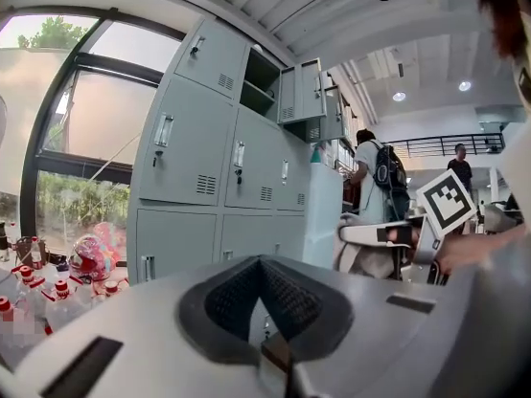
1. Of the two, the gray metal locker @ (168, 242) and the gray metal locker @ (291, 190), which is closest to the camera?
That's the gray metal locker @ (168, 242).
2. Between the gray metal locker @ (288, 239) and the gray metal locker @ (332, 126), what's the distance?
roughly 74.9 cm
